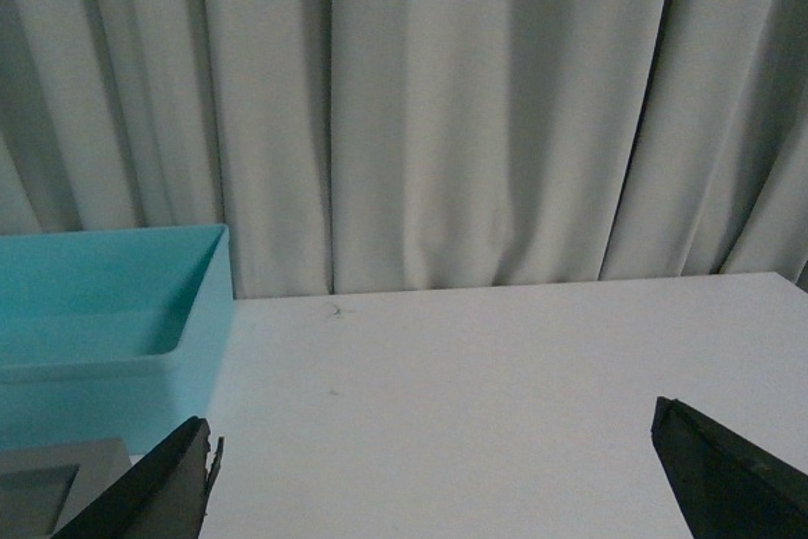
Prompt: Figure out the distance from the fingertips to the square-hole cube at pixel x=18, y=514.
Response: That's about 330 mm.

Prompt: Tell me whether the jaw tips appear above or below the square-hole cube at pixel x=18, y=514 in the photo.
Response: The jaw tips appear above the square-hole cube at pixel x=18, y=514 in the photo.

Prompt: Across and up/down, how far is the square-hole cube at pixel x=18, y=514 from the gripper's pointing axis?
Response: Move 216 mm to the left and 206 mm down.

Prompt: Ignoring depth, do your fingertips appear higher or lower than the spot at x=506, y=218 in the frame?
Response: The fingertips are lower in the frame.

